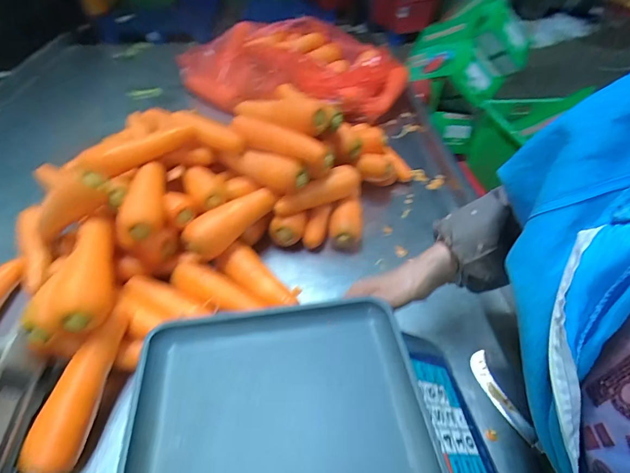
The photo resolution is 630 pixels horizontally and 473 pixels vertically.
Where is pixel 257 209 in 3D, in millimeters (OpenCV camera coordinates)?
(-88, -41, 537)

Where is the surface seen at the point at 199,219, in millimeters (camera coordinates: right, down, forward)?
(-163, -23, 492)

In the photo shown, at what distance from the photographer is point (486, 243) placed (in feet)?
1.190

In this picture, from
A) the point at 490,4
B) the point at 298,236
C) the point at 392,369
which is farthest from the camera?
the point at 490,4

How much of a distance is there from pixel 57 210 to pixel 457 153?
4.780ft

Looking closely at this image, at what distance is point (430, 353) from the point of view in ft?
1.349

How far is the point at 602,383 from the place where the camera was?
23.6cm

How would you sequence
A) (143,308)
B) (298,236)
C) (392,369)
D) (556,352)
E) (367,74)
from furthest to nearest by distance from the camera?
(367,74) > (298,236) > (143,308) > (392,369) > (556,352)

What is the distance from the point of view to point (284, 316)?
0.349 meters

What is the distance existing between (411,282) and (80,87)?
4.159 ft

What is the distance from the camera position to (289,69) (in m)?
0.771

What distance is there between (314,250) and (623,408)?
16.50 inches

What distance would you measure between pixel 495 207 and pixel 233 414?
0.324m

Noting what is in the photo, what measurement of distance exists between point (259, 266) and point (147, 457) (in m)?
0.278

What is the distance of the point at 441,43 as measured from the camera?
1355 millimetres

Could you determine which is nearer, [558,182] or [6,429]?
[558,182]

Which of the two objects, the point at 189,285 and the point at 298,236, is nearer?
the point at 189,285

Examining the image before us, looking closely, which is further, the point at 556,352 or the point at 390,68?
the point at 390,68

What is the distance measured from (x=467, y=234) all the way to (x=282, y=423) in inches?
10.08

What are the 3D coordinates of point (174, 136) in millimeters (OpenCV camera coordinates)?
(-216, -154, 538)

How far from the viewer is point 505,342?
505 millimetres

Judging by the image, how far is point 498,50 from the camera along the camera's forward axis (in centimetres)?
124.2

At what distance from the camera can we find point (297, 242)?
22.65 inches
